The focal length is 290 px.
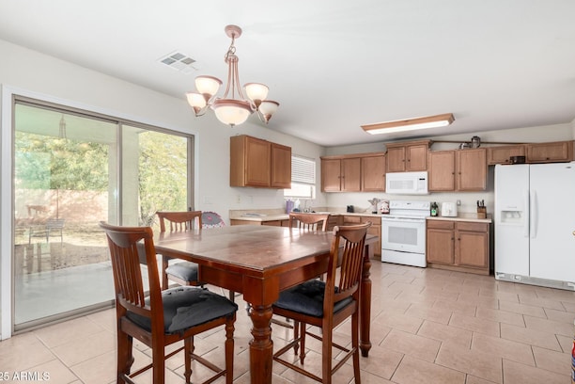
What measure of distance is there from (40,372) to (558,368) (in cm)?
356

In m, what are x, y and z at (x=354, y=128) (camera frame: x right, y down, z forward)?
(1.17, -1.10, 5.08)

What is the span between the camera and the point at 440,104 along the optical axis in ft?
12.2

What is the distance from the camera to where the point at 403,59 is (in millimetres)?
2590

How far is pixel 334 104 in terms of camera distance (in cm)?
379

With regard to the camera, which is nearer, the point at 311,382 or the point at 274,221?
the point at 311,382

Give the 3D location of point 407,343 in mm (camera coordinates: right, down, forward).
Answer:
(982, 1238, 2390)

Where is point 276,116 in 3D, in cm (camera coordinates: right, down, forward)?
(-17, -114, 438)

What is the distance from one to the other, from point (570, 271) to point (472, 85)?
287 cm

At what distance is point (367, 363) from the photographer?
2092 mm

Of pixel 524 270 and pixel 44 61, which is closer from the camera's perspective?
pixel 44 61

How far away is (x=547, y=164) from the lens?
158 inches

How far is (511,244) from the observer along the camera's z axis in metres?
4.25

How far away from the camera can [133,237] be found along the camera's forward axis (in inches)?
51.5

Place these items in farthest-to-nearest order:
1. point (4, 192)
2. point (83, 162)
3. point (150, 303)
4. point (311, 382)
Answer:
point (83, 162)
point (4, 192)
point (311, 382)
point (150, 303)

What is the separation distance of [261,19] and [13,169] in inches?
93.9

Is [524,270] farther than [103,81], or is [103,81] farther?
[524,270]

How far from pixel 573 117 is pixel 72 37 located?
611 cm

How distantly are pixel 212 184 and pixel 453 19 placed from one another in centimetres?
320

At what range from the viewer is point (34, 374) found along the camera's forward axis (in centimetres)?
189

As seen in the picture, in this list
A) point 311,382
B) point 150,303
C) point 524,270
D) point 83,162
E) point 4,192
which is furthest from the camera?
point 524,270

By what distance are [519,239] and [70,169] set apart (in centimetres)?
568

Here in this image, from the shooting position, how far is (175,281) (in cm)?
362
